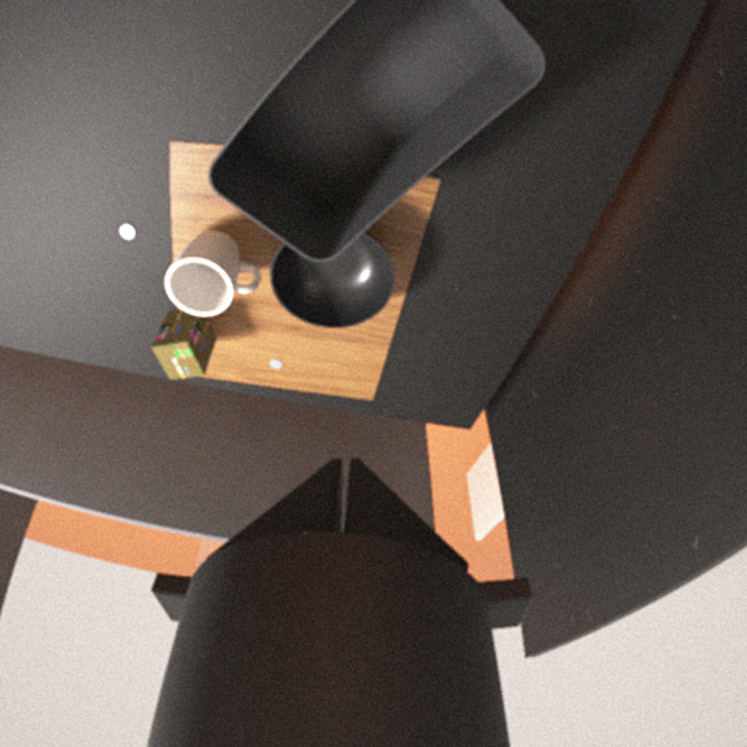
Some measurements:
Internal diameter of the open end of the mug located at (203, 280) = 76 millimetres
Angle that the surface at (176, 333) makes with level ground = 90 deg
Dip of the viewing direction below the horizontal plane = 44 deg
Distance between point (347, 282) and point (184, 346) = 238 millimetres
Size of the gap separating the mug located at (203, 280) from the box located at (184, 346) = 53 millimetres
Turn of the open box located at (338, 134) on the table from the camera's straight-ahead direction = 44 deg
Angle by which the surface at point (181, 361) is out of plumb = 90 deg
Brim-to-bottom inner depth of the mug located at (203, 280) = 76 millimetres
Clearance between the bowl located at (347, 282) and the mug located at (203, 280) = 15 millimetres
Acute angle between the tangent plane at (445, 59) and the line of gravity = 90 deg
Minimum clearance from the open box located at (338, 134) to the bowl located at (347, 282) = 6 millimetres
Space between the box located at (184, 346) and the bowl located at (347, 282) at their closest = 135 millimetres
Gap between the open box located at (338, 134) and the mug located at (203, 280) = 110 millimetres
